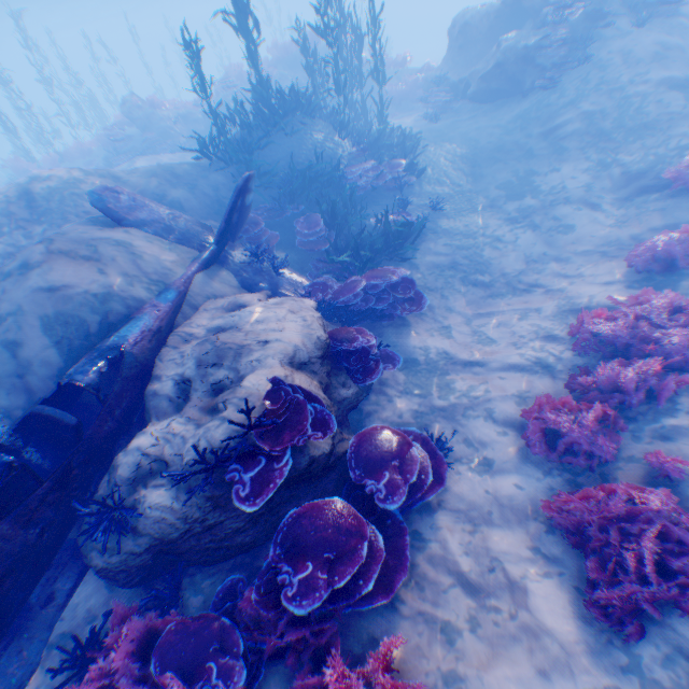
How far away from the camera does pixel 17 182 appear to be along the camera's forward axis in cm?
878

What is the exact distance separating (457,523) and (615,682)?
2000 millimetres

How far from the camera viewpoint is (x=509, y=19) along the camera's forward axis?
1441 cm

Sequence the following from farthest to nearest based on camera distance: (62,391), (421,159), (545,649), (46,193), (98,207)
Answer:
(421,159), (46,193), (98,207), (62,391), (545,649)

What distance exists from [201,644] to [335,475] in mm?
2256

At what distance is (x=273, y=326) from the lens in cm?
539

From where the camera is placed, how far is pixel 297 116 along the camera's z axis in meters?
12.0

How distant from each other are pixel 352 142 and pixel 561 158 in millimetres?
7177

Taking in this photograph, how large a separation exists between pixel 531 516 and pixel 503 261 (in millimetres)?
6836

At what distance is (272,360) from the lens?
480 cm

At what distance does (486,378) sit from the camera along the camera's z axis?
22.9 feet

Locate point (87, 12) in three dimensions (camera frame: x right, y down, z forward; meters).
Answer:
(-34.68, -44.86, 46.53)

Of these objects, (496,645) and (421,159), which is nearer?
(496,645)

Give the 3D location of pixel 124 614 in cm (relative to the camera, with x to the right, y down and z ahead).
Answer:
(-256, 314, 401)

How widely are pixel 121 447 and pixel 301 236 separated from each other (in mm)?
6733

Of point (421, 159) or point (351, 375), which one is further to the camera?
point (421, 159)

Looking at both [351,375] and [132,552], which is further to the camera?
[351,375]

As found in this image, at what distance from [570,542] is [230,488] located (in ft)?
14.2

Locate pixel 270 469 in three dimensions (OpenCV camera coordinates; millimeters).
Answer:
(-807, 1373, 3771)

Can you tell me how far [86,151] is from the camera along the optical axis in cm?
2006

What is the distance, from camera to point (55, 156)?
20.1 m

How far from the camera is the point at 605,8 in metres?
12.2

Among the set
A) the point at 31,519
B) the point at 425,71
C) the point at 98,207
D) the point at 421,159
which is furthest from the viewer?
the point at 425,71
